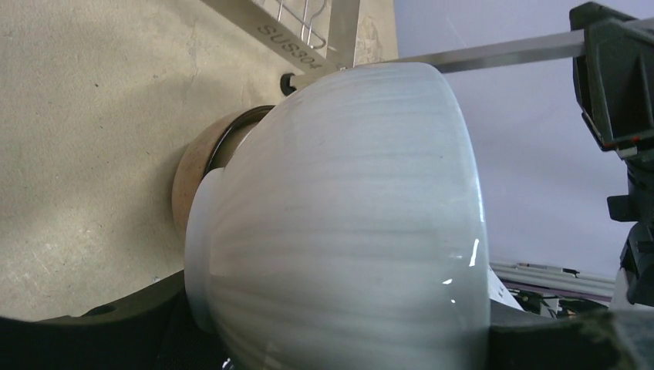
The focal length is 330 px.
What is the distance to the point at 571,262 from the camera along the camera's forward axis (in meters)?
0.66

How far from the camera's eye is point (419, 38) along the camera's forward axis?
58.9cm

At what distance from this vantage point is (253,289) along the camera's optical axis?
67mm

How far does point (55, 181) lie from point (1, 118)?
0.04 metres

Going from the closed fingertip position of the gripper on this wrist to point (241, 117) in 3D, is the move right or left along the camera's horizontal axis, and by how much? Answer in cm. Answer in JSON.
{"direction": "left", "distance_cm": 4.9}

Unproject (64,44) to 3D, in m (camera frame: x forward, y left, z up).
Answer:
(0.176, 0.144, 0.077)

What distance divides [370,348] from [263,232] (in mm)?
30

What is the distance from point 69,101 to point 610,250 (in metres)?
0.80

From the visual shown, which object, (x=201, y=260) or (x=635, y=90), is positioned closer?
(x=201, y=260)

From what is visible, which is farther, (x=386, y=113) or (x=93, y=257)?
(x=93, y=257)

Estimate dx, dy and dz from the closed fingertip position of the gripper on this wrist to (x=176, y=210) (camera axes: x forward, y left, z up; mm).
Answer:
(57, 89, 11)

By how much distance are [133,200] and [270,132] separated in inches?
6.89

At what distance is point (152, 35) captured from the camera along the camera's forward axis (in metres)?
0.22

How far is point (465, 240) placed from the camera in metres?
0.06

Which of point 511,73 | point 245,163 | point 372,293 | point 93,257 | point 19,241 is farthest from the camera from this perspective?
point 511,73

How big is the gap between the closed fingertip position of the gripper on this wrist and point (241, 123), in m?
0.10

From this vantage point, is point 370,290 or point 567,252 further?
point 567,252

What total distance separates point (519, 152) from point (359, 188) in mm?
635

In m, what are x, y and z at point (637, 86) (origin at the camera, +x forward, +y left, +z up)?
(0.208, -0.194, 0.064)

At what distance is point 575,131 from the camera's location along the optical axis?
0.54m

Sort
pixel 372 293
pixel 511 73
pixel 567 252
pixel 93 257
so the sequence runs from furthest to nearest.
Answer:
pixel 567 252, pixel 511 73, pixel 93 257, pixel 372 293

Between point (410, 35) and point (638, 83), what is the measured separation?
441 millimetres

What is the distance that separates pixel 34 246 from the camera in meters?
0.17

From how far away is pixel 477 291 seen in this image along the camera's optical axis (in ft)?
0.18

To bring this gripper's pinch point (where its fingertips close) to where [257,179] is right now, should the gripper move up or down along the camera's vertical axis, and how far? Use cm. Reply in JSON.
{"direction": "up", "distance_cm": 2.7}

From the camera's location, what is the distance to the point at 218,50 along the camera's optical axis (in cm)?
26.1

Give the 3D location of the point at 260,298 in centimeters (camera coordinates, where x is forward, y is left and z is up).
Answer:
(6.6, 1.4, -2.2)
